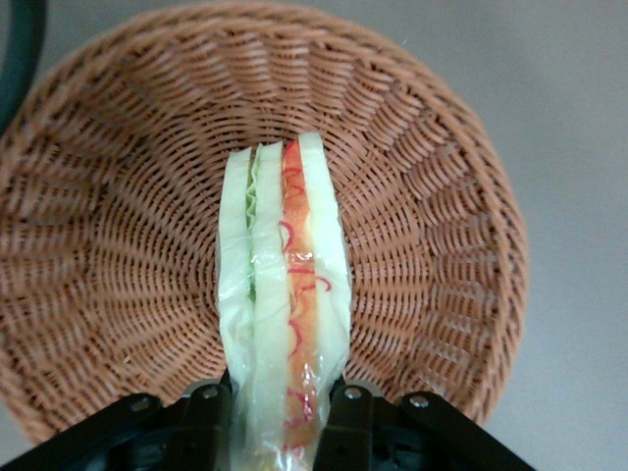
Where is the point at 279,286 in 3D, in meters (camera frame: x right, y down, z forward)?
(-0.013, 0.016, 0.136)

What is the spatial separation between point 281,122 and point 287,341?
14.3 cm

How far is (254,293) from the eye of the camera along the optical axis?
136 millimetres

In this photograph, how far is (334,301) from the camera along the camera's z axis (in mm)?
136

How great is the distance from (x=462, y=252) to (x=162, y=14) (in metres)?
0.197

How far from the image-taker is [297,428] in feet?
0.404

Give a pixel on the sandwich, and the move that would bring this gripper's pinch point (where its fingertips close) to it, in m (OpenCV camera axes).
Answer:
[284,314], offset (0.001, -0.027, -0.031)

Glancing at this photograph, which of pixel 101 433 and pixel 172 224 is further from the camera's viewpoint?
pixel 172 224

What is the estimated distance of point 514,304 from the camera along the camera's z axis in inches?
7.89

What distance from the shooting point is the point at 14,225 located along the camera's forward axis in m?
0.200

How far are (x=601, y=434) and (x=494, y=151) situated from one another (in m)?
0.238

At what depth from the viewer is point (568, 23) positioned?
23.5cm

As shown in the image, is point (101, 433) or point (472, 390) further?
point (472, 390)

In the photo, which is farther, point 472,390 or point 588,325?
point 588,325

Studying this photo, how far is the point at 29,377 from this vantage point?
0.211 metres

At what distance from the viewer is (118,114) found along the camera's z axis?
0.207 m

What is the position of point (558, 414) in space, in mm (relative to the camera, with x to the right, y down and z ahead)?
(176, 126, 275)
